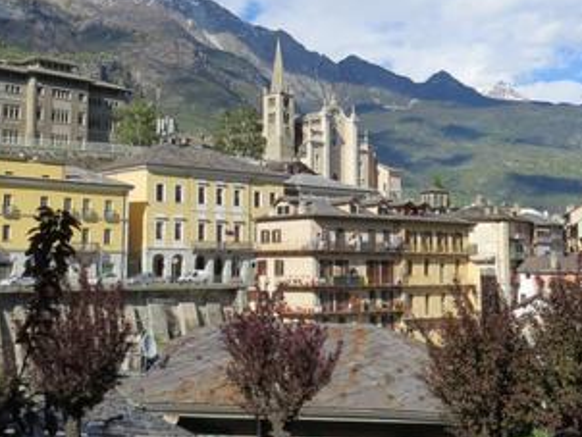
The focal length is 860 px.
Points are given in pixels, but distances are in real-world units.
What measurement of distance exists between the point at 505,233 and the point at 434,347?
200ft

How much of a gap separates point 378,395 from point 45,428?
1638 cm

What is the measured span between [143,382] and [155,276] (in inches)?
1499

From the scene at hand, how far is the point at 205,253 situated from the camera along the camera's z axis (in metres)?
63.1

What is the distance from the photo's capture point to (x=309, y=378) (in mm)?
18907

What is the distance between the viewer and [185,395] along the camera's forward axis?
68.2 ft

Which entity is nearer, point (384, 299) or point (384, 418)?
point (384, 418)

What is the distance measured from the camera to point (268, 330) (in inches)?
771

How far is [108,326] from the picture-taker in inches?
842

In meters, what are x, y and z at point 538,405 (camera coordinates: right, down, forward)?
(5.26, 3.96, 18.49)

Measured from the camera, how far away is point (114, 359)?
20867mm

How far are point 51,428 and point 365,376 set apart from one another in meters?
17.7

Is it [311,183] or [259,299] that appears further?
[311,183]

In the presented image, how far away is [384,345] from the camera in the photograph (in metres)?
24.5

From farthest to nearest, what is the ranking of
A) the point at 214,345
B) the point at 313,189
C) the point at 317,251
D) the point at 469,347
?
the point at 313,189 > the point at 317,251 > the point at 214,345 > the point at 469,347

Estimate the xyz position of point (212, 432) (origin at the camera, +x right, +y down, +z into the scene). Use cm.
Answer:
(-191, 521, 2125)

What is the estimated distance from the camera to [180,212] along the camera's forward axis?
203ft

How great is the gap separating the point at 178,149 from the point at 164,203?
4.95 metres

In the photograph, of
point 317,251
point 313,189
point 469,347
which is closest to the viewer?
point 469,347

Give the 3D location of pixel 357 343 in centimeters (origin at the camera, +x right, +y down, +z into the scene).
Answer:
(188, 353, 2450)

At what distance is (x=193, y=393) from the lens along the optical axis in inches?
819

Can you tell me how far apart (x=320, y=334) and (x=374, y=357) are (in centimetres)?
346

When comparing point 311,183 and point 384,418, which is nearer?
point 384,418
